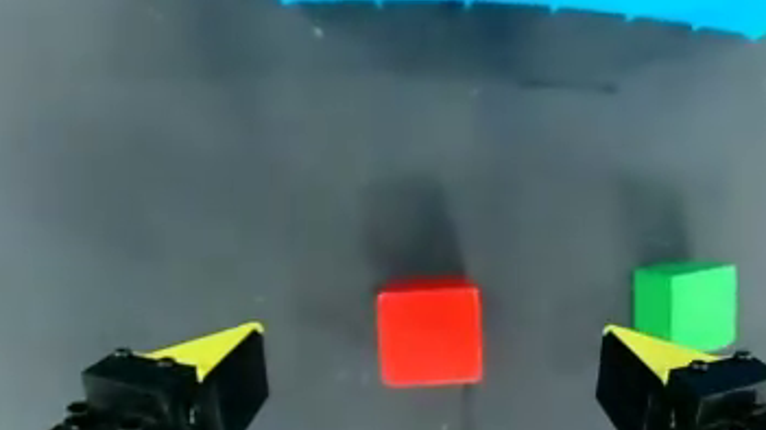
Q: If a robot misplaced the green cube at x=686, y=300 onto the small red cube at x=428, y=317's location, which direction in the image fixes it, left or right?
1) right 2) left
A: 1
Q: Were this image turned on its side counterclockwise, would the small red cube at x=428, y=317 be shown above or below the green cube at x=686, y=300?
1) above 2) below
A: 2
